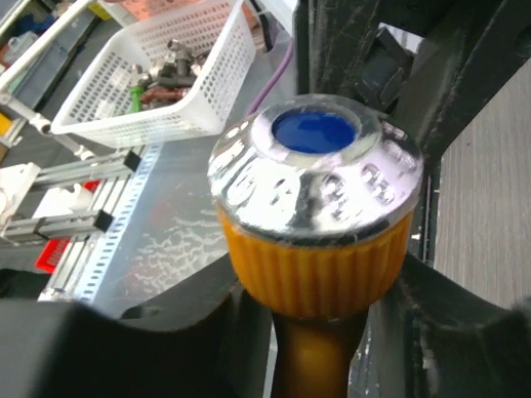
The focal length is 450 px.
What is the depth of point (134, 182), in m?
0.739
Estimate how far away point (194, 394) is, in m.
0.061
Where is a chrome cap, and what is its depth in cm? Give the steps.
Position in the image: (314, 166)
Endpoints: (208, 170), (421, 170)
Span in pixels = 421 - 208 = 213 px
Actual span ≈ 3.9 cm
Distance = focal length · actual span / span in pixels = 450 · 3.9 / 213 = 8.2 cm
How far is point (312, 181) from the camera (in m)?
0.074
